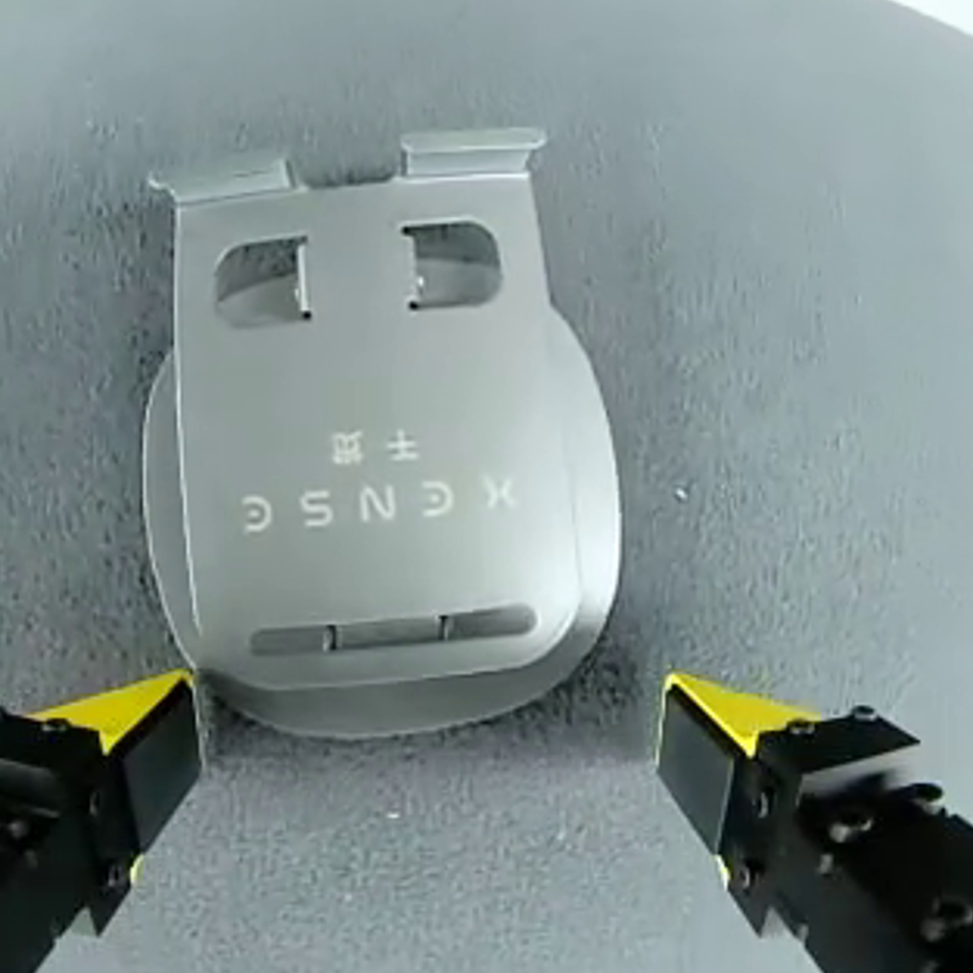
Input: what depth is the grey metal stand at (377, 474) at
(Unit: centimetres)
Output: 9.5 centimetres
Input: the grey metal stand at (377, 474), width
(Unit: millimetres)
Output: 83 millimetres
